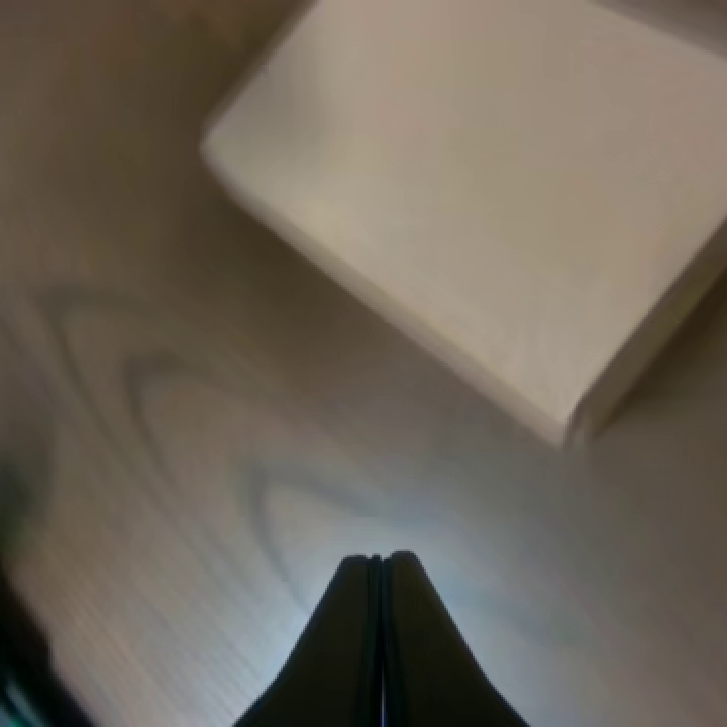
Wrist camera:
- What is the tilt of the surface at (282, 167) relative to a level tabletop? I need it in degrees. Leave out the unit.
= 1
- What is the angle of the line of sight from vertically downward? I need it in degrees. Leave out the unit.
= 26
